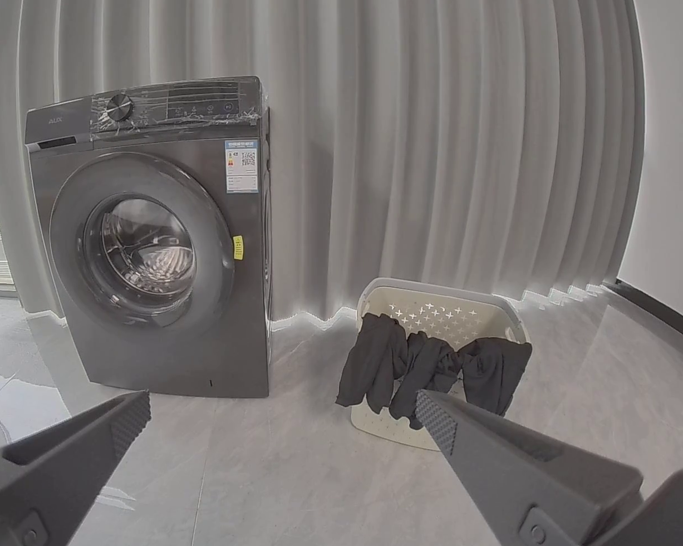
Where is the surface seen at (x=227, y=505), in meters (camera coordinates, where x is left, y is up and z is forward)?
(0.220, -0.516, 0.506)

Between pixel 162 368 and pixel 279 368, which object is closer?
pixel 162 368

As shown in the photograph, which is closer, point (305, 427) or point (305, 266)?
point (305, 427)

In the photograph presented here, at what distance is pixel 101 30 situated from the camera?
0.576 meters

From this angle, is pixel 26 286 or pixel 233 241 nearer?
pixel 233 241

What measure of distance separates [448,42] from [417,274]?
92.8 cm

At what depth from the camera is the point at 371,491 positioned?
0.591 metres

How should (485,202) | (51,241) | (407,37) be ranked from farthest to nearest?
(485,202)
(407,37)
(51,241)

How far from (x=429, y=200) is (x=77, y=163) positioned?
1.154m

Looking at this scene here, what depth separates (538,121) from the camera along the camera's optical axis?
1129 mm

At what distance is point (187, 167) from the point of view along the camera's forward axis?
0.512 metres

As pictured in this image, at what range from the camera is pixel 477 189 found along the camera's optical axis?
1147mm

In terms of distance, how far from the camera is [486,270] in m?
1.344

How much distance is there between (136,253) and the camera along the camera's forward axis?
673 mm

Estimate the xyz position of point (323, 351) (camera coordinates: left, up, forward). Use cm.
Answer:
(6.3, -29.1, 106.1)

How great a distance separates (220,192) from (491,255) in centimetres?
122.6

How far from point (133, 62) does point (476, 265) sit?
5.465 feet

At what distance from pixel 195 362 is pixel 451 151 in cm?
117.4

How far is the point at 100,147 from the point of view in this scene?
44.5cm

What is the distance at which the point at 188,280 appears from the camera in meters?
0.625

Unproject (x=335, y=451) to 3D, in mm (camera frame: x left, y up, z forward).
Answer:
(-1, -456, 686)

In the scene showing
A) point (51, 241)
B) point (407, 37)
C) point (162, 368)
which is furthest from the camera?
point (407, 37)

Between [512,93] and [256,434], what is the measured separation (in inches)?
60.73
